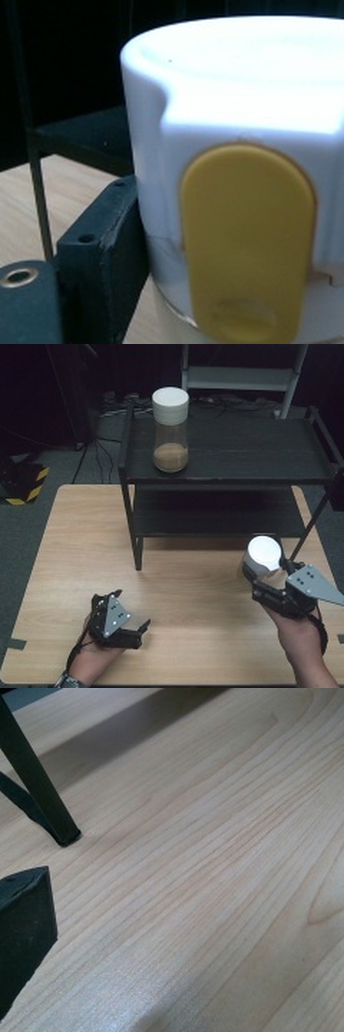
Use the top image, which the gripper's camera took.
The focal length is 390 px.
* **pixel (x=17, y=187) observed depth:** 428mm
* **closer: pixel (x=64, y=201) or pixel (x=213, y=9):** pixel (x=64, y=201)
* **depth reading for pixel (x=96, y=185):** 410mm
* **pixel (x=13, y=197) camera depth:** 407mm
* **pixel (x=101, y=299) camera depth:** 70mm
